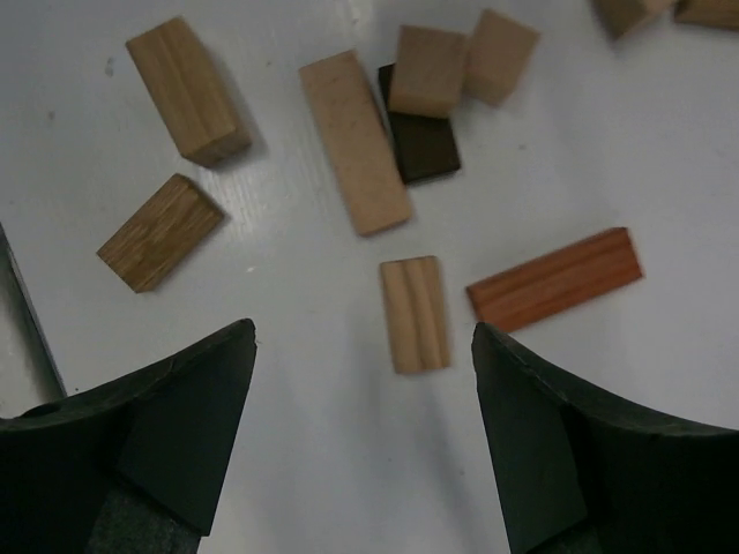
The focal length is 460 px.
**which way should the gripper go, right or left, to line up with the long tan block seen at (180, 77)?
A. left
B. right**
A

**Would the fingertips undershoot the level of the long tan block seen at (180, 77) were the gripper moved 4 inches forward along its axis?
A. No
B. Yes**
B

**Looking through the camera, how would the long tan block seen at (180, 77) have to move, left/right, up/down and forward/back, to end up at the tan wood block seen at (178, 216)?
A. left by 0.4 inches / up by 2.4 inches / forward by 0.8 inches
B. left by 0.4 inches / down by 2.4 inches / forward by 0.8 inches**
B

